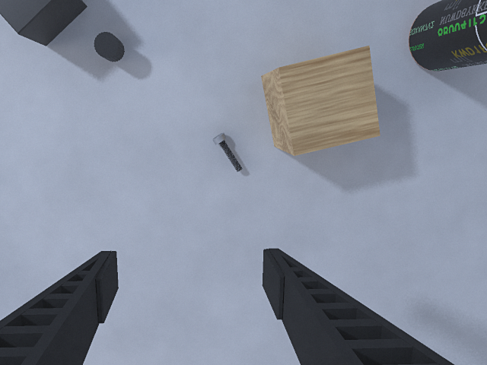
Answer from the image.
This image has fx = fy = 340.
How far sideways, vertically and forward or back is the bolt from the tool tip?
Right by 32 mm, then up by 39 mm, then forward by 146 mm.

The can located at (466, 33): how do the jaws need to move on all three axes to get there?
Right by 179 mm, then up by 120 mm, then forward by 86 mm.

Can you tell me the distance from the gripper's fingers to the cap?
About 186 mm.

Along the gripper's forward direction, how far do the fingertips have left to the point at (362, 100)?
About 91 mm.

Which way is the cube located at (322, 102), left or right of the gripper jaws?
Right.

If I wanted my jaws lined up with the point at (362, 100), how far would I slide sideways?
Right by 117 mm.

